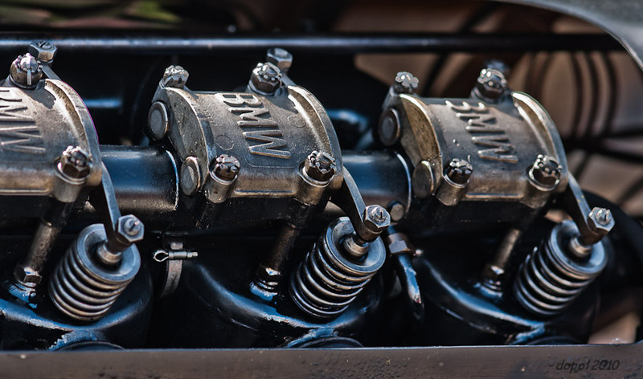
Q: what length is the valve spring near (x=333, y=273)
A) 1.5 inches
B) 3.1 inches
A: B)
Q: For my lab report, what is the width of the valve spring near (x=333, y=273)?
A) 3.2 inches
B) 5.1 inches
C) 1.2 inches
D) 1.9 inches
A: D)
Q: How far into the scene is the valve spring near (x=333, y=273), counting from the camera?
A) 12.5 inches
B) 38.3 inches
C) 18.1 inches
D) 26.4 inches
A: B)
